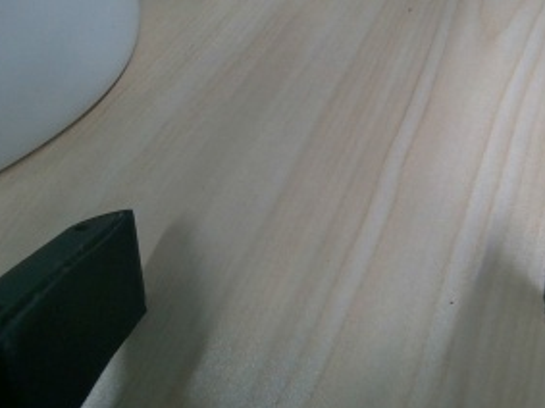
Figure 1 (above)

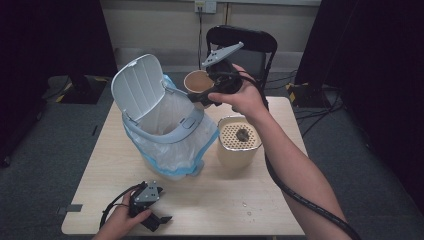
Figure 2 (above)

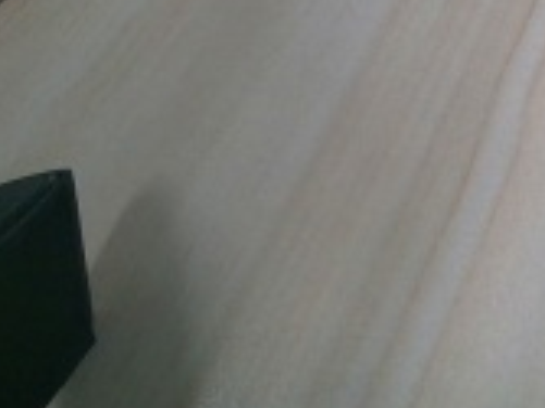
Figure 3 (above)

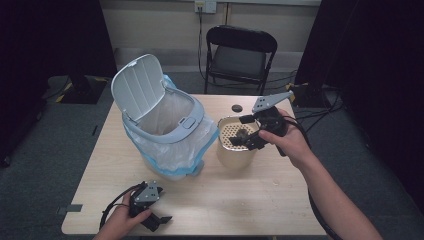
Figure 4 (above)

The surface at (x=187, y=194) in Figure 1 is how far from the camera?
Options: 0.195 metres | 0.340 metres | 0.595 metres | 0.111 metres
0.111 metres
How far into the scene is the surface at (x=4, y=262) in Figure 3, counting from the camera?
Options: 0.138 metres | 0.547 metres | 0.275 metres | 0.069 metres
0.069 metres
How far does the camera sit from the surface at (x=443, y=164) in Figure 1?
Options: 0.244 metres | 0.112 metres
0.112 metres
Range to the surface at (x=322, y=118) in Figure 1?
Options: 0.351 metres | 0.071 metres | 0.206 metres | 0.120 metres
0.120 metres
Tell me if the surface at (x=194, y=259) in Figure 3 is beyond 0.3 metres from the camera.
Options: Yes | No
No
